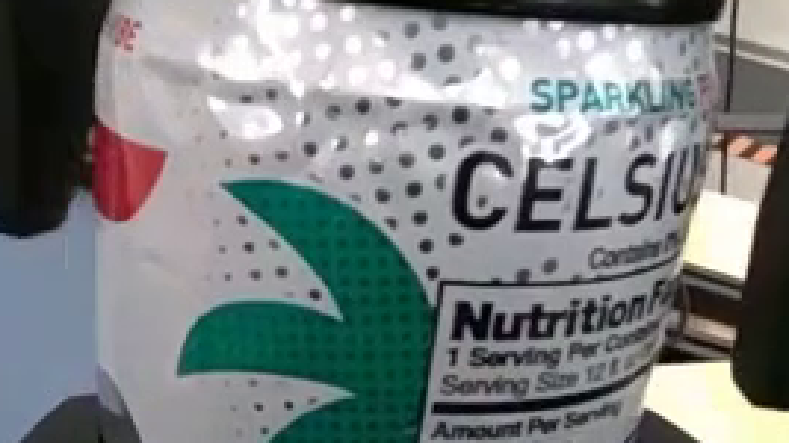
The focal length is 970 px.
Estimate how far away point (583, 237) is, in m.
0.076
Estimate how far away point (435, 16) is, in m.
0.071
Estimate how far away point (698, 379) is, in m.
0.430
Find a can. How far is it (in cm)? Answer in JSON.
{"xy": [406, 128], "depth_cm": 7.1}
